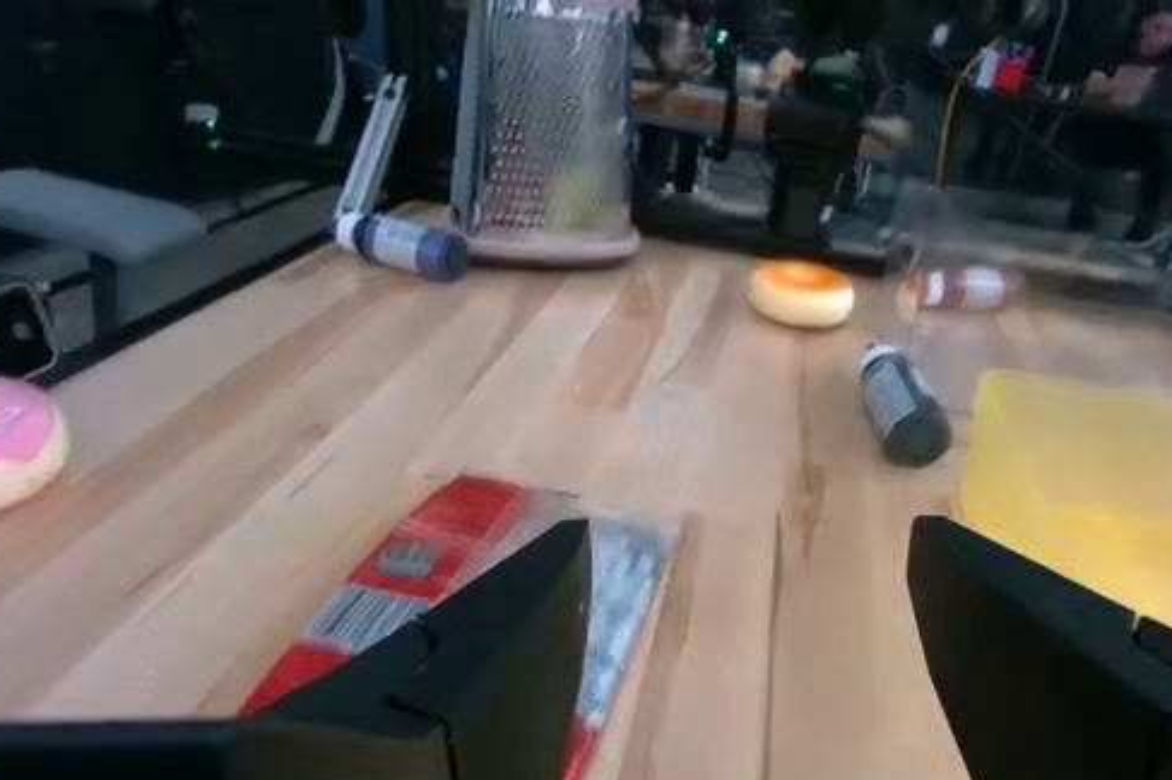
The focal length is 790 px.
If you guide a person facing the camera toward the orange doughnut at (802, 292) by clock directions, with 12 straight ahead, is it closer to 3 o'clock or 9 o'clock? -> 9 o'clock
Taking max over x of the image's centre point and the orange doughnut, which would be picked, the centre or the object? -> the object
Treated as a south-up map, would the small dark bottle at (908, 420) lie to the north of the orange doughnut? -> yes
